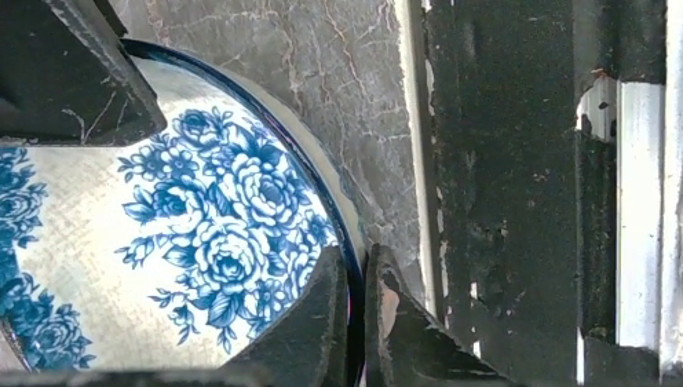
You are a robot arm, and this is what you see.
1. For this image, is the camera closer to the point at column 351, row 163 or not, when compared with the point at column 50, row 106?
A. Yes B. No
B. No
2. What distance separates the point at column 138, row 57 from the camera?
A. 67.3 cm B. 6.5 cm C. 30.9 cm D. 14.2 cm
D. 14.2 cm
3. What depth would a depth sensor at the camera report for the point at column 99, row 167?
A. 6.0 cm B. 10.4 cm C. 3.4 cm D. 18.2 cm
D. 18.2 cm
4. Give me the depth of the point at column 230, row 145.
A. 5.2 cm B. 17.8 cm C. 32.8 cm D. 9.6 cm
B. 17.8 cm
